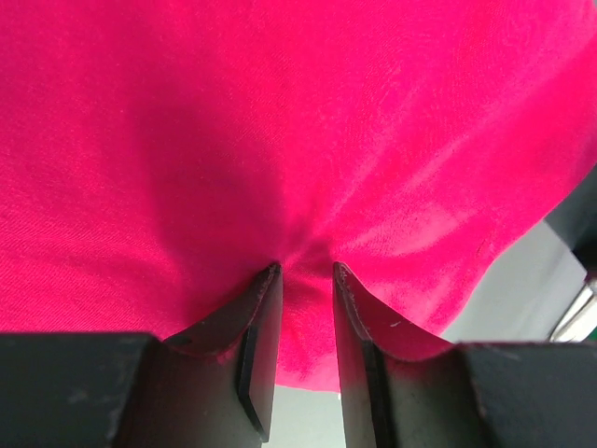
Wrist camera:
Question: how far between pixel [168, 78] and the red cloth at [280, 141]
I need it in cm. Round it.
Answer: Roughly 4cm.

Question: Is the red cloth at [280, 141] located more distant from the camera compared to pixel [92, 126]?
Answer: Yes.

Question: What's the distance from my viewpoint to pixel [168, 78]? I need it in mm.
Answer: Roughly 95mm.

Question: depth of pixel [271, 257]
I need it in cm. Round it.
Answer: Roughly 14cm.

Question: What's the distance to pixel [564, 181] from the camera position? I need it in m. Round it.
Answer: Roughly 0.19m.

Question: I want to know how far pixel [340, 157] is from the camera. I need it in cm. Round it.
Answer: Roughly 13cm.

